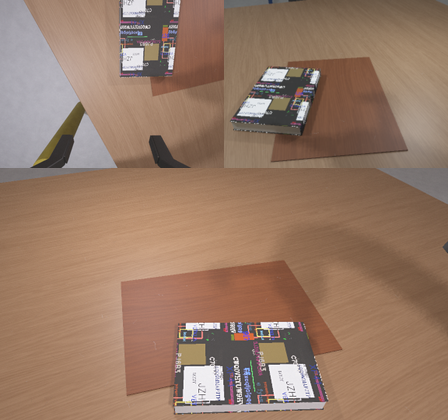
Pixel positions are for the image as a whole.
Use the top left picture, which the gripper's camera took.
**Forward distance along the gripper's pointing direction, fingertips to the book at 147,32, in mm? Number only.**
287

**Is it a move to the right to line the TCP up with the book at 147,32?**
Yes

